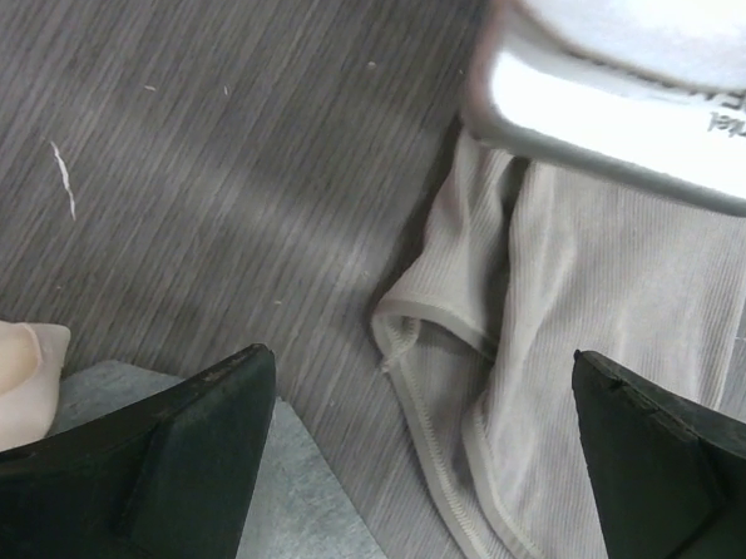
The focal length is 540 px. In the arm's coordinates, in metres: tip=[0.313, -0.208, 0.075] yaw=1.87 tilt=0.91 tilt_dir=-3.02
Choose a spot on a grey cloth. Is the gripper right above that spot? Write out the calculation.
Grey cloth: pixel (307, 545)
Spot straight below the gripper: (387, 341)
Gap right in the image ≈ -0.030 m
Gap up in the image ≈ -0.076 m
Image right, in the arm's axes = (cos(yaw), sin(yaw)) = (cos(1.87), sin(1.87)) = (-0.295, 0.956)
Image up, in the arm's axes = (-sin(yaw), cos(yaw)) = (-0.956, -0.295)
Move = gap right · image right + gap up · image up = -0.030 · (-0.295, 0.956) + (-0.076) · (-0.956, -0.295) = (0.082, -0.006) m
Target = tip + move = (0.313, -0.208) + (0.082, -0.006) = (0.395, -0.214) m
Distance to move = √(0.082² + (-0.006)²) = 0.082 m
Lined up (within 0.02 m)? 0.082 ≥ 0.02, so no
